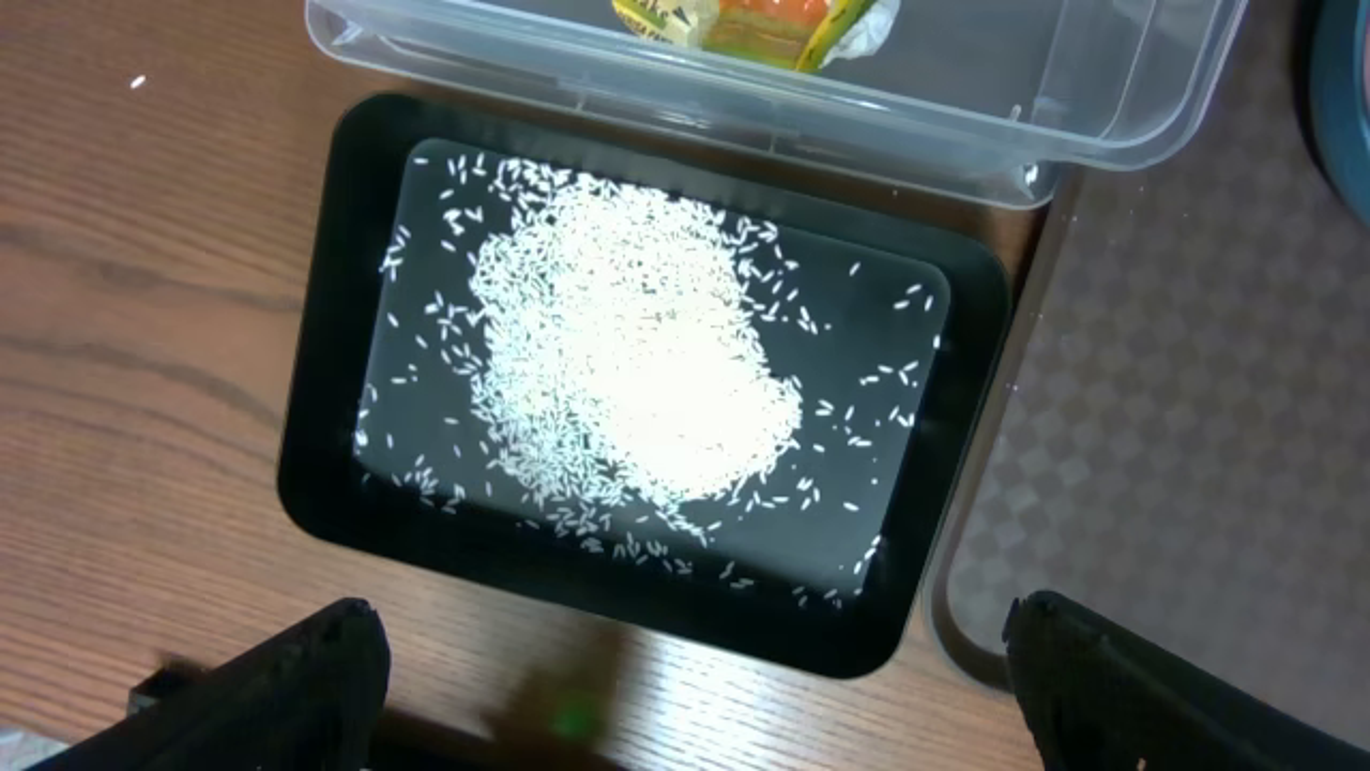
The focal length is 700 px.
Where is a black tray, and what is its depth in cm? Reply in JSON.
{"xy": [835, 639], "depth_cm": 31.2}
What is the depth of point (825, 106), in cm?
21.0
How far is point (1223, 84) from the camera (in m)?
0.28
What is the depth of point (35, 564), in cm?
35.1
